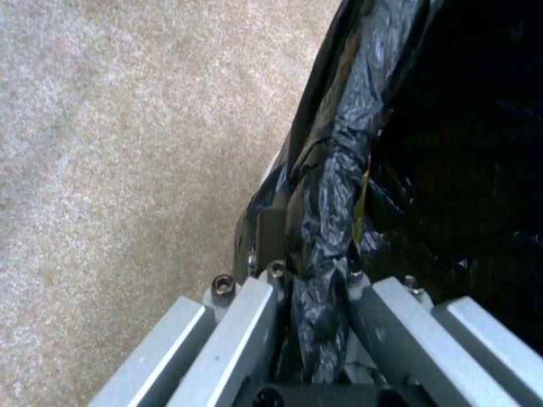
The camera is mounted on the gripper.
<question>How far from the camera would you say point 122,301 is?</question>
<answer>around 29.9 centimetres</answer>
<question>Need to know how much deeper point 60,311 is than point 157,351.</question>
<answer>around 20.2 centimetres</answer>
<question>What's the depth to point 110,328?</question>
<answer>around 28.7 centimetres</answer>
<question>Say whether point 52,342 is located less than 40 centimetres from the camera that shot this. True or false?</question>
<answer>true</answer>
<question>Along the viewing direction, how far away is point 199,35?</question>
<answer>around 45.9 centimetres</answer>
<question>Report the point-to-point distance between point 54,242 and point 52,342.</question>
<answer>around 7.4 centimetres</answer>
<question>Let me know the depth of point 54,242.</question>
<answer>around 28.2 centimetres</answer>
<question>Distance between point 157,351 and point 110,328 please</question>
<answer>around 26.9 centimetres</answer>
